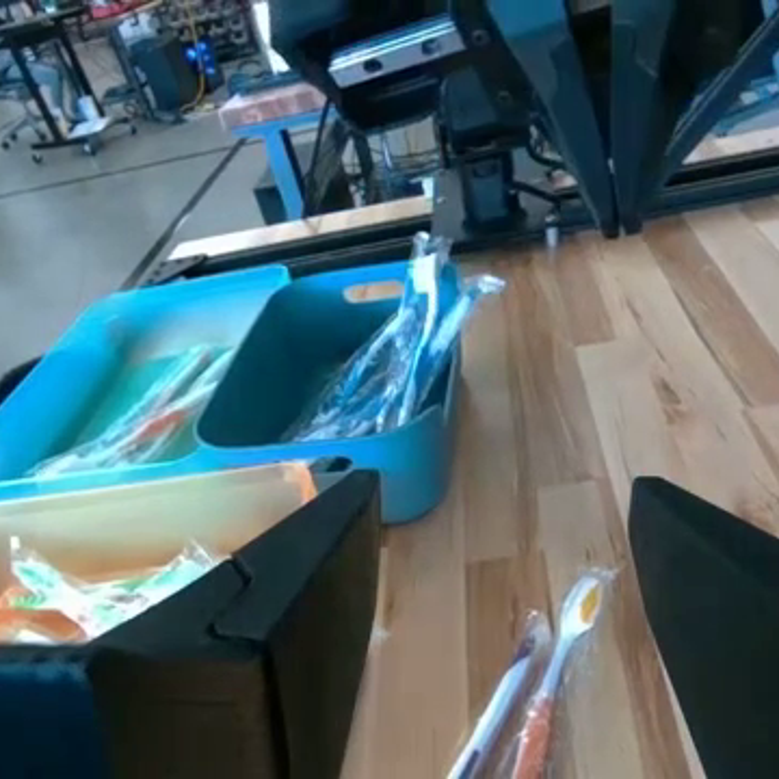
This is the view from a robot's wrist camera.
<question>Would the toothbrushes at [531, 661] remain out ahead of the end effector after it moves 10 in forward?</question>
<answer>Nope.</answer>
